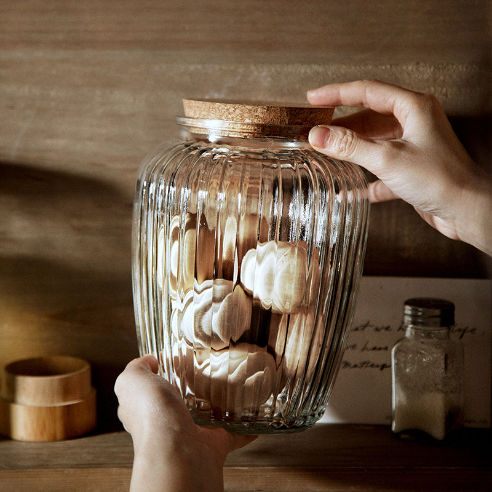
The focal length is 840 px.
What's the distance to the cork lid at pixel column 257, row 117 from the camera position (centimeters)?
60.1 cm.
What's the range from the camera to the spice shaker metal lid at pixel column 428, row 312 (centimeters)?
69.1 cm.
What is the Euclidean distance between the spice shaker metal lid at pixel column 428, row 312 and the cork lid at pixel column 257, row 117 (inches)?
8.8 in.
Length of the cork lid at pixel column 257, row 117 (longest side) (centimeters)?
10.5 cm.
